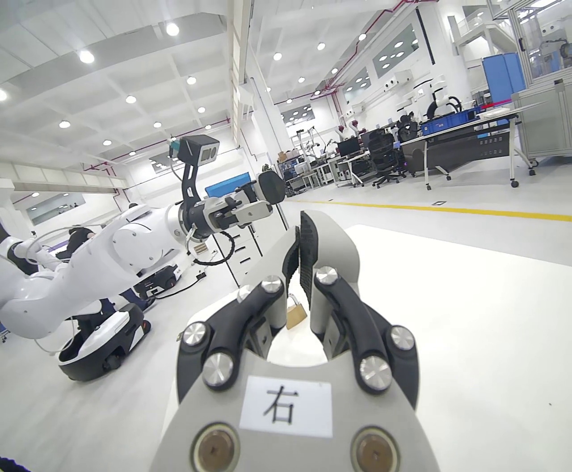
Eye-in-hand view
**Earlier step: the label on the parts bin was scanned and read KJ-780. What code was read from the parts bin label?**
KJ-780

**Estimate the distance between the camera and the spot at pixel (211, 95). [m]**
5.19

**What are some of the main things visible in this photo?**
Gripper, robot arm, desks, office chairs, white table

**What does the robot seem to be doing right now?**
It seems to be reaching down to pick up a small item from a white tabletop.

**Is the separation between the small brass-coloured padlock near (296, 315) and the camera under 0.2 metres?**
no

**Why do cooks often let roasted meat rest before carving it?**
Resting helps the meat hold on to more of its juices when it is cut.

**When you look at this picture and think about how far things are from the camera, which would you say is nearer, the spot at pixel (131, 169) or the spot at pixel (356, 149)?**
spot at pixel (356, 149)

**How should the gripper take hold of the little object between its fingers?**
Close the fingers slowly and evenly around its sides so it doesn't slip or tip.

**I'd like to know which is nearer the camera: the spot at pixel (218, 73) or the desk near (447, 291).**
desk near (447, 291)

